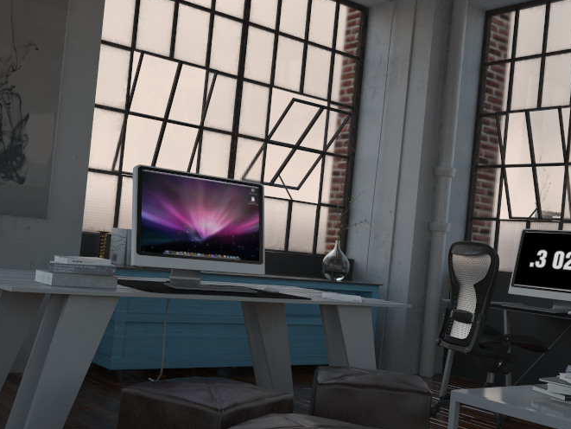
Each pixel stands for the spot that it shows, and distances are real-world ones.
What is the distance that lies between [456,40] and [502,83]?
567 mm

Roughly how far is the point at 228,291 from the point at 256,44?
3.18 m

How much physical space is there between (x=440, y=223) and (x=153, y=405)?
404cm

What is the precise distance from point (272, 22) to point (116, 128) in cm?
166

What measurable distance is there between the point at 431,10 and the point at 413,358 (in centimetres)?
287

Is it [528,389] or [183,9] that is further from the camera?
[183,9]

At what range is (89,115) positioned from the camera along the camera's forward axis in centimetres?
515

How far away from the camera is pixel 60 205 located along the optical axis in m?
5.04

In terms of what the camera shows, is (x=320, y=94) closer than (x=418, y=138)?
No

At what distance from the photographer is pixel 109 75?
18.2ft

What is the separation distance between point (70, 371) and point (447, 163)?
4.02 m

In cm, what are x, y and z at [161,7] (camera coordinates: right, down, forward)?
(-91, -152, 579)

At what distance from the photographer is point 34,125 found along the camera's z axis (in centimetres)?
492

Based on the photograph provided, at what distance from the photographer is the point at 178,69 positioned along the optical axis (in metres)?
5.71

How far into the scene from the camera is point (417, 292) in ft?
20.5

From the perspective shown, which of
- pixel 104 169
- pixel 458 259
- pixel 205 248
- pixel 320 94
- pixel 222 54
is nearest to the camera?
pixel 205 248

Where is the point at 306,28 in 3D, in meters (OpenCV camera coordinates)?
(0.18, -1.58, 6.58)

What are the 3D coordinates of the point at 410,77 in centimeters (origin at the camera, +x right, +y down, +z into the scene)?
(105, -115, 643)

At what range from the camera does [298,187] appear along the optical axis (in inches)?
274

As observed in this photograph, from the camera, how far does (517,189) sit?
6.31 m

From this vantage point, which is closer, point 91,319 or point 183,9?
point 91,319

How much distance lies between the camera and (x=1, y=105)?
4.80m

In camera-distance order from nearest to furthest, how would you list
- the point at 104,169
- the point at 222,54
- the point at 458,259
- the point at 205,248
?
the point at 205,248
the point at 458,259
the point at 104,169
the point at 222,54
